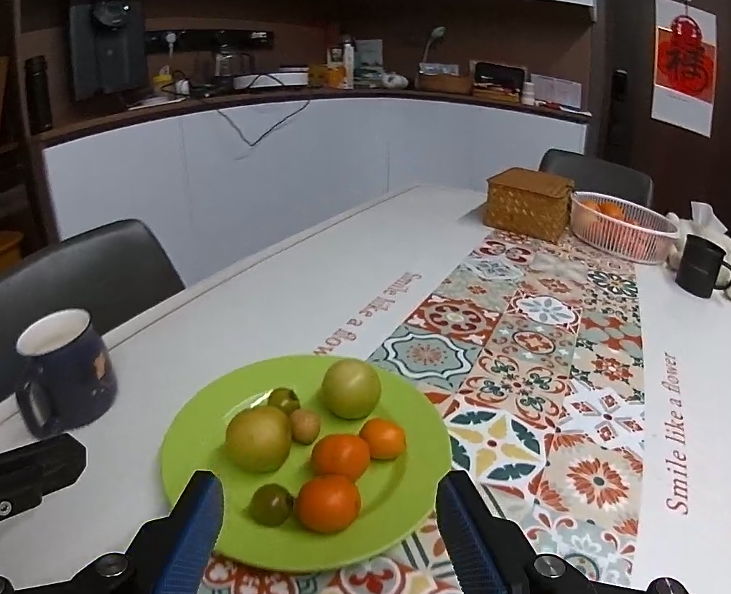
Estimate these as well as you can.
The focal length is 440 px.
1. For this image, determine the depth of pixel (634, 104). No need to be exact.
177 centimeters
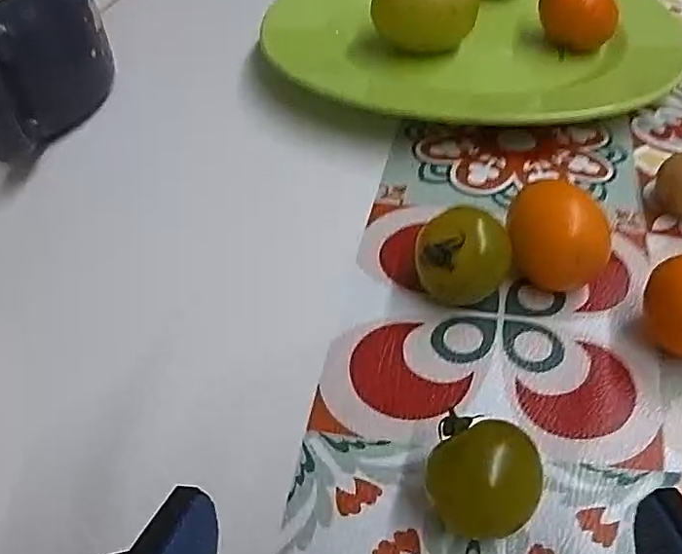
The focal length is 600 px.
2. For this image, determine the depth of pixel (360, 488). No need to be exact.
15 centimeters
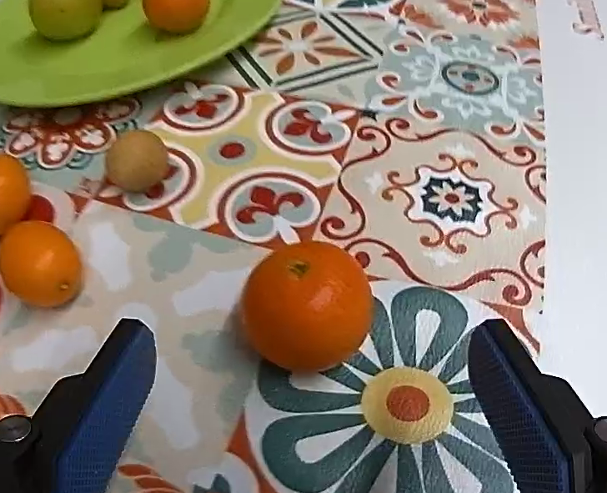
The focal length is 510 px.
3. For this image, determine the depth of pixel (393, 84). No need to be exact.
26 centimeters
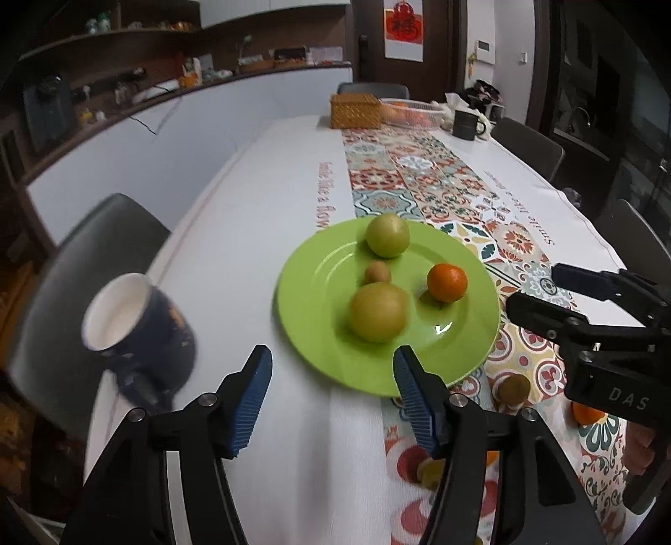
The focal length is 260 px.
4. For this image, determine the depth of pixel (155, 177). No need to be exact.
84 centimeters
